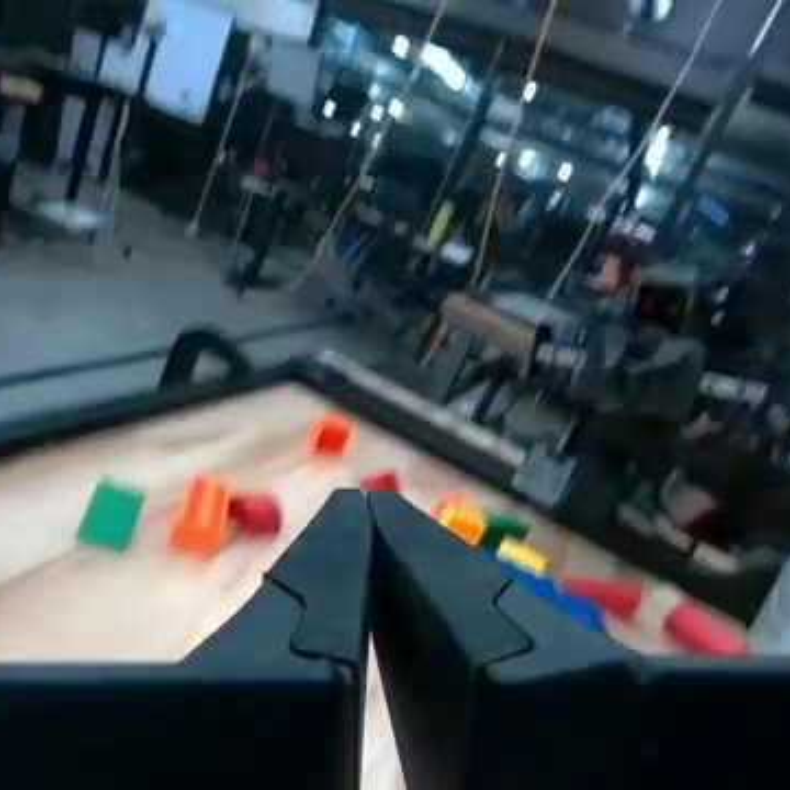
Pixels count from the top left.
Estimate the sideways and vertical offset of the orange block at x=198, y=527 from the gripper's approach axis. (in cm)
7.4 to the left, 17.8 down
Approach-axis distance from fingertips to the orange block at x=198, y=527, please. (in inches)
12.1
